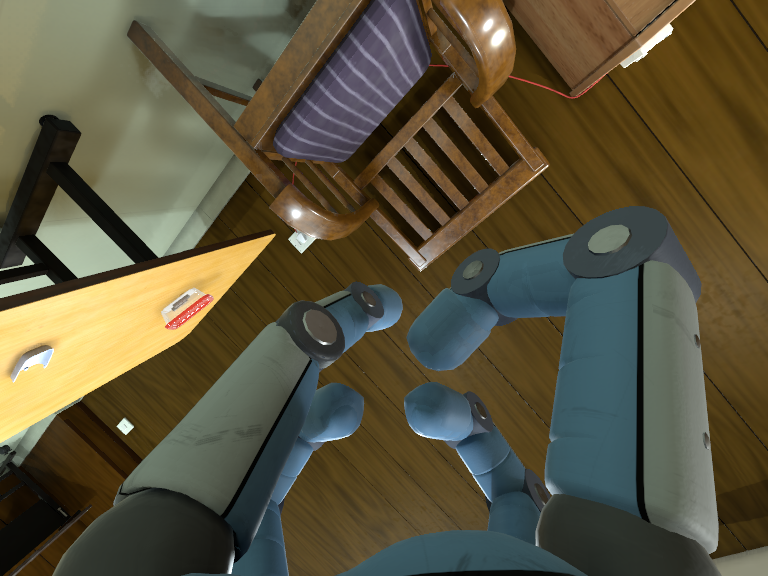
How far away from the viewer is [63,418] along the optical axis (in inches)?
83.38

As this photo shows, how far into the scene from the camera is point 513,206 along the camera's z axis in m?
1.198

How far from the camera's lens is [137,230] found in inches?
52.09

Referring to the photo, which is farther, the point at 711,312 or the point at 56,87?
the point at 711,312

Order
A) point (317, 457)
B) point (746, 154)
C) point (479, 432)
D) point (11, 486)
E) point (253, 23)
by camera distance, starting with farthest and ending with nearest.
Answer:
point (11, 486) > point (317, 457) > point (746, 154) > point (253, 23) > point (479, 432)

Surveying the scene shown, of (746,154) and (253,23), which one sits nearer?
(253,23)

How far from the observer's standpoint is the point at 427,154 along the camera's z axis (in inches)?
43.84

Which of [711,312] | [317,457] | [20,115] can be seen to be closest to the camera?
[20,115]

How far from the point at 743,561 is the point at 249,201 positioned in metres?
2.652

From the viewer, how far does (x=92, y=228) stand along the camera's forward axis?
3.698 feet

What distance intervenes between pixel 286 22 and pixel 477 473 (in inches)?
51.94

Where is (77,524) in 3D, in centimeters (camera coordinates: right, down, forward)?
(-233.0, 179.8, 246.5)

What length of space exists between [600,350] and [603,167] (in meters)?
1.328

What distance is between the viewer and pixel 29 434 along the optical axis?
7.364 ft

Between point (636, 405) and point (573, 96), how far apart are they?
51.12 inches

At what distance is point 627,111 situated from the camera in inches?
40.63

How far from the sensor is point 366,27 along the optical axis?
2.016 feet

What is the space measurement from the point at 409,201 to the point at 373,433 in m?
1.193

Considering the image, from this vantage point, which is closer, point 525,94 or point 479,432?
point 479,432

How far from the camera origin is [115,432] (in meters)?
2.256

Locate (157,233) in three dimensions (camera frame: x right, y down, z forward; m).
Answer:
(-1.011, -0.243, 1.447)

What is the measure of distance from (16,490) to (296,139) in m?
3.465

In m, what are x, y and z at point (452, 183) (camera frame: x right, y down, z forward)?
(0.241, -0.368, 1.142)
